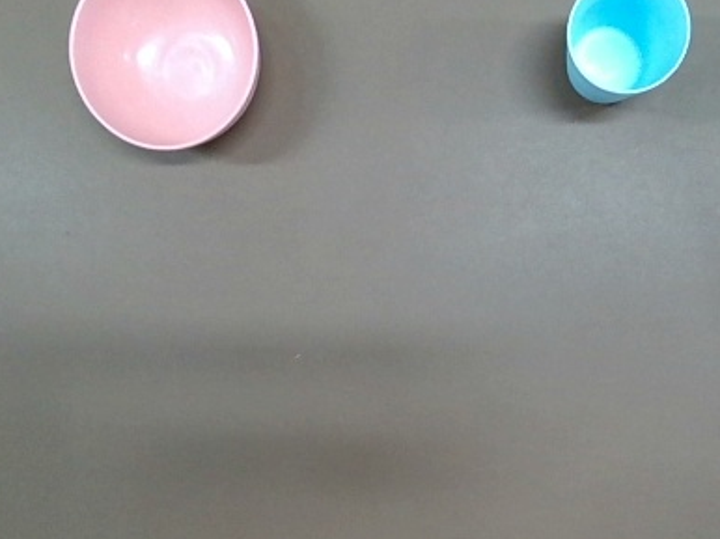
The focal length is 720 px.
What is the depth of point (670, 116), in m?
0.531
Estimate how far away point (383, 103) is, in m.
0.543
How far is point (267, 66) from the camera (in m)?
0.545
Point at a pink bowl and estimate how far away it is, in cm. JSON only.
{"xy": [161, 36], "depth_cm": 53.2}
